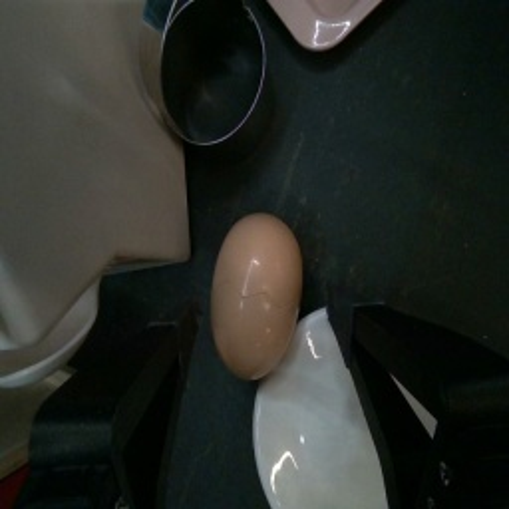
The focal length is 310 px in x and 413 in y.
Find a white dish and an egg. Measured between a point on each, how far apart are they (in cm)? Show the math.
White dish: at (337, 428), depth ≈ 16.4 cm
Egg: at (255, 297), depth ≈ 14.7 cm
Offset in the image plane ≈ 6.9 cm
Depth offset = 16.4 - 14.7 = 1.7 cm
Straight-line distance = √(offset in the image plane² + depth offset²) = √(6.9² + 1.7²) = 7.1 cm
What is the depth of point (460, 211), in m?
0.170
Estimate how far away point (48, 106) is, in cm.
10.1
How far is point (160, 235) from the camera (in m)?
0.161
